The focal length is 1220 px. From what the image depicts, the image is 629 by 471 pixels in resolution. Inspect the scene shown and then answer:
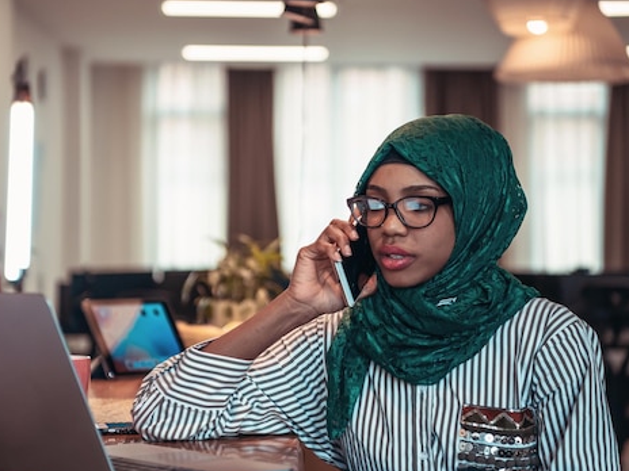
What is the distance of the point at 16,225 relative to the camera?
349 cm

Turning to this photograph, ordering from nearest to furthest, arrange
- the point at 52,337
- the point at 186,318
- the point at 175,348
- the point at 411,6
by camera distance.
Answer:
the point at 52,337 → the point at 175,348 → the point at 186,318 → the point at 411,6

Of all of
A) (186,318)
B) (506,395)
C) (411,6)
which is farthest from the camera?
(411,6)

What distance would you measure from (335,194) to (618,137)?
9.21 feet

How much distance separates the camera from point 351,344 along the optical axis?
1.85m

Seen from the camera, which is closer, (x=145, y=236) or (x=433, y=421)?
(x=433, y=421)

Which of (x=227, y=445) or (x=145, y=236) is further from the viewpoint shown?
(x=145, y=236)

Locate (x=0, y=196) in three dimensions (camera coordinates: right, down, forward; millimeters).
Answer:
(-1940, -239, 7531)

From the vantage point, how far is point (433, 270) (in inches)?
70.1

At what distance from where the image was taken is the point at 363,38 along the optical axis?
1033 centimetres

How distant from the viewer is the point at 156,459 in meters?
1.57

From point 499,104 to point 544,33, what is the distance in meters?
5.66

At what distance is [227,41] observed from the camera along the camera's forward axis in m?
10.2

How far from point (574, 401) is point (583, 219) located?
10505 millimetres

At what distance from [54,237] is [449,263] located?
29.7 feet

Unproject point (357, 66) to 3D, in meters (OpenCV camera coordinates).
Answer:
(0.42, -1.64, 11.85)

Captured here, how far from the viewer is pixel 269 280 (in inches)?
181

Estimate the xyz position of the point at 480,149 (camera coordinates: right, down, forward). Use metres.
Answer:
(0.24, -0.13, 1.79)

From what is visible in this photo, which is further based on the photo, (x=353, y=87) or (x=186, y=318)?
(x=353, y=87)

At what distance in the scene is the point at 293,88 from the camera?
11858 millimetres

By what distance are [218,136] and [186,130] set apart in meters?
0.33

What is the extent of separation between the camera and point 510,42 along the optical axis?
10.3 m

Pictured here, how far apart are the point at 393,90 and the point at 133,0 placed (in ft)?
12.3
